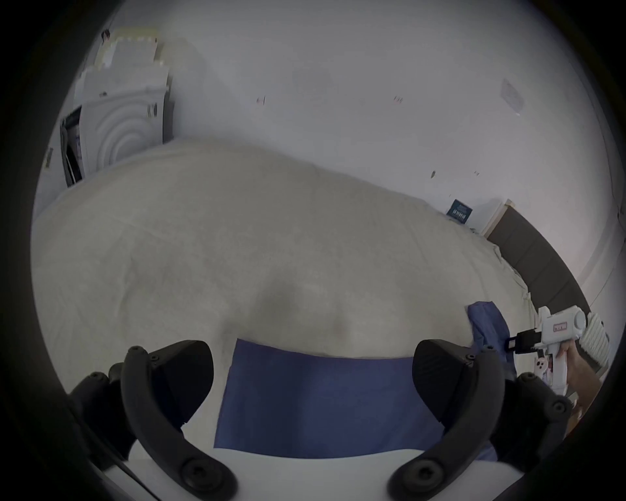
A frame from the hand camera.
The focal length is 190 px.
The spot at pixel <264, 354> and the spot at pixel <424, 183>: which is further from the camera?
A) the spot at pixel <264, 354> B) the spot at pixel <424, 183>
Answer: B
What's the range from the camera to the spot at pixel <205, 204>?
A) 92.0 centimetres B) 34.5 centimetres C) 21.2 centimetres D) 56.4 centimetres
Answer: B
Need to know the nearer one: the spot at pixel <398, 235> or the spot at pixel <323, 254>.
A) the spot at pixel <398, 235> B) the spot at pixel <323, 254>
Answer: B
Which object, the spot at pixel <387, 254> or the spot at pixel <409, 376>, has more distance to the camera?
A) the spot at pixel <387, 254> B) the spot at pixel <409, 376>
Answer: A
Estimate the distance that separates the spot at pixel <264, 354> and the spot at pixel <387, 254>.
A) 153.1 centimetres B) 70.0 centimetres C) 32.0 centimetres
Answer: C
